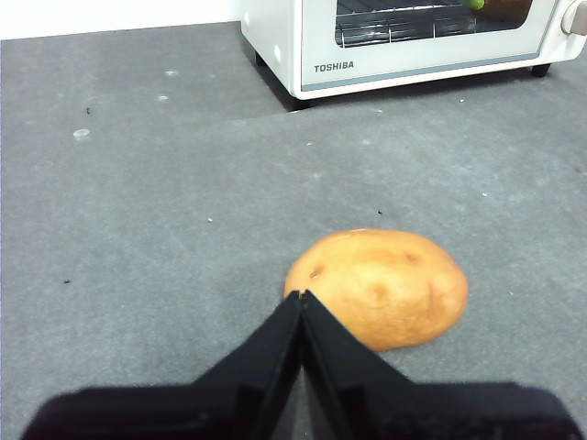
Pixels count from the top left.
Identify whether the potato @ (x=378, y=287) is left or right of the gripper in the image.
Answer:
Right for the potato @ (x=378, y=287).
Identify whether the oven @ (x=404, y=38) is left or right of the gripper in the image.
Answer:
Right for the oven @ (x=404, y=38).
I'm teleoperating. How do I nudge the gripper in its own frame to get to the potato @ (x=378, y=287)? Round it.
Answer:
Move the gripper 1 inch right, 1 inch down and 3 inches forward.
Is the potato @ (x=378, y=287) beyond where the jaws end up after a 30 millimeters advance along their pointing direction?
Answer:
yes
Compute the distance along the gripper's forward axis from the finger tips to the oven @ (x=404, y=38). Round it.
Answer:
Approx. 14 inches.
